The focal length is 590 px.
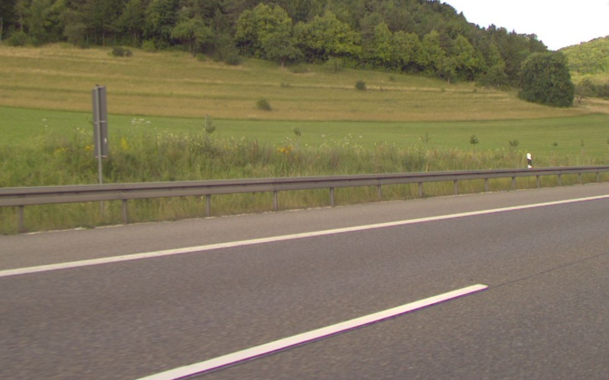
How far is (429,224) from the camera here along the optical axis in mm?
11667

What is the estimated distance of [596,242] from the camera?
9.59 meters

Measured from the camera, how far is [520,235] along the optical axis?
10.3m

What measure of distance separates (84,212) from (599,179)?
24.0m

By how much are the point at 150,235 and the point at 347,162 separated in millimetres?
13334

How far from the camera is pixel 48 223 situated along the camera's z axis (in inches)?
430

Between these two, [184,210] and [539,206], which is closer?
[184,210]

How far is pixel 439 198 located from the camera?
17.2 meters

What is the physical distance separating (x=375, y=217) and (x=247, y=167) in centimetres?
818

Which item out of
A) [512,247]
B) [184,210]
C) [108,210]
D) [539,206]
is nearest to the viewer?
[512,247]

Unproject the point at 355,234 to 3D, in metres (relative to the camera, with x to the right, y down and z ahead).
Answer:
(0.85, 0.71, 10.14)

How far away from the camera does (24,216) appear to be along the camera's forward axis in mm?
12228

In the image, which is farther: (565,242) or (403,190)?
(403,190)

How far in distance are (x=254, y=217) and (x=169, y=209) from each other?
2880mm

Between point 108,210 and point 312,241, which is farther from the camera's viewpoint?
point 108,210

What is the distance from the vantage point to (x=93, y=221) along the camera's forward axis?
11380 mm

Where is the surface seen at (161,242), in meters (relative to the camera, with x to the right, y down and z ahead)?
(-2.19, 0.77, 9.00)

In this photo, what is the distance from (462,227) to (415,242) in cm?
231

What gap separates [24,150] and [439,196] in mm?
12426

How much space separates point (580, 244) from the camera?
31.2 ft

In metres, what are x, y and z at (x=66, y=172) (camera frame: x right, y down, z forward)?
(-6.28, -0.44, 15.30)

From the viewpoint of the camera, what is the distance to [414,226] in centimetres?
1125

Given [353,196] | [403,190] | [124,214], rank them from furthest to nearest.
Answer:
[403,190]
[353,196]
[124,214]
